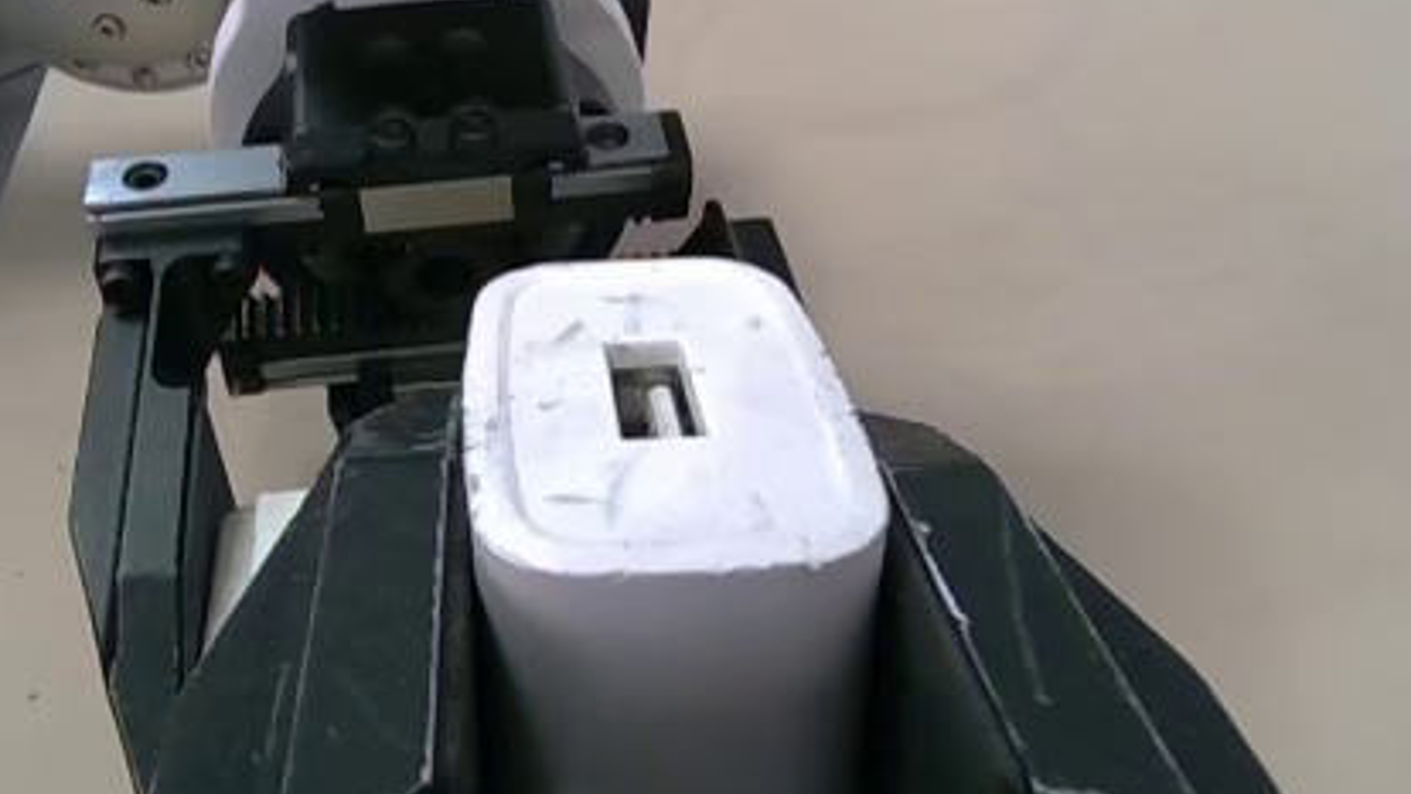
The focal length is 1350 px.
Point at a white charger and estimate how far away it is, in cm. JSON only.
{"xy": [673, 485], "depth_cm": 7.1}
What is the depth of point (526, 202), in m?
0.171
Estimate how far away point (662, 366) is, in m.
0.084
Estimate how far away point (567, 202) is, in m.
0.171
